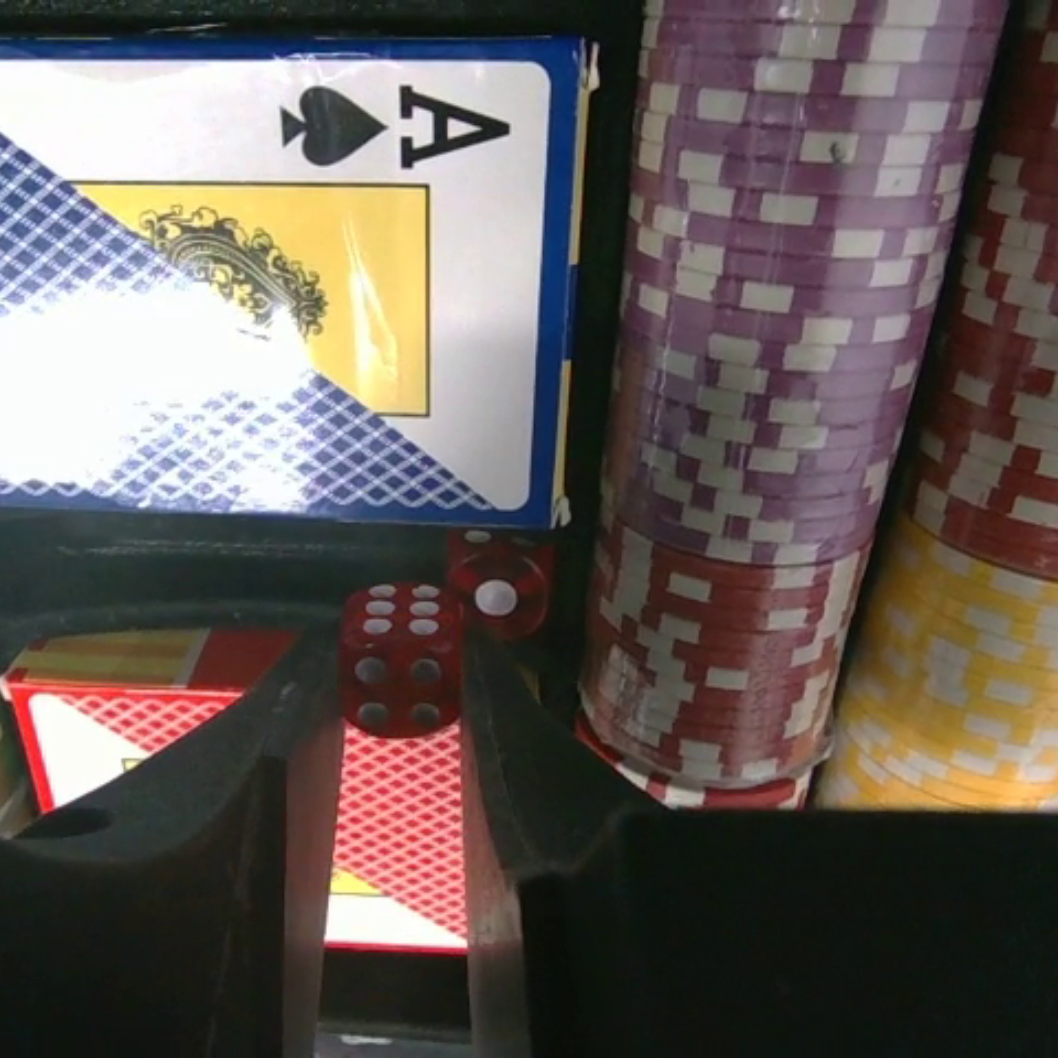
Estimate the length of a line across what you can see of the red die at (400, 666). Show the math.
Real size ≈ 2.3 cm
Edges: (398, 737), (403, 585)
Size in pixels = √((403 - 398)² + (737 - 585)²) = 152 px
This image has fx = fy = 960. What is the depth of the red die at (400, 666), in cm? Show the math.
Depth = focal length · real size / size in pixels = 960 · 2.3 / 152 = 14.5 cm
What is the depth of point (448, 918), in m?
0.18
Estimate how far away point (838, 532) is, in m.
0.12
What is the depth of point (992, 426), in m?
0.12
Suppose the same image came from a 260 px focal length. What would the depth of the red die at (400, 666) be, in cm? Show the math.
Depth = focal length · real size / size in pixels = 260 · 2.3 / 152 = 3.9 cm
